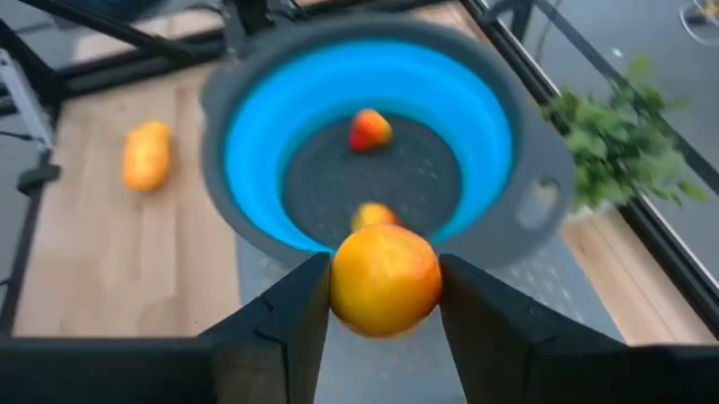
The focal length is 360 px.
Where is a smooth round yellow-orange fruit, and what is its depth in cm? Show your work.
Position in the image: (385, 279)
Edge pixels: (385, 225), (385, 336)
Span in the image = 336 - 225 = 111 px
Real span ~ 3.0 cm
Distance from the camera = focal length * real span / span in the image = 360 * 3.0 / 111 = 9.7 cm
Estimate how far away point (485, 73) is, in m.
0.242
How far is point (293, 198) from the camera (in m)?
0.278
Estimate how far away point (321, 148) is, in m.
0.300
